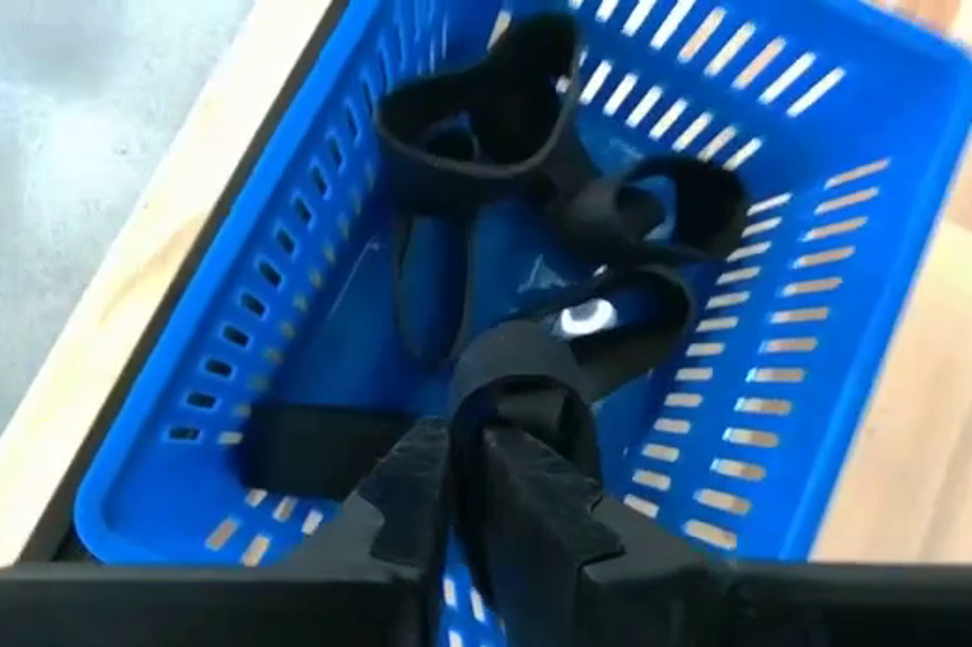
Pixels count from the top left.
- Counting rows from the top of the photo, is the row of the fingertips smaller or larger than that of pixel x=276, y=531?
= smaller
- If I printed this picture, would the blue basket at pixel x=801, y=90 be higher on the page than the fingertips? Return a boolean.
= true
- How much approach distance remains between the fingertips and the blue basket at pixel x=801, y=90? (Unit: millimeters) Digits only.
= 44
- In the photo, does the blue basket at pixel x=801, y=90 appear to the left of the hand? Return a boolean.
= false
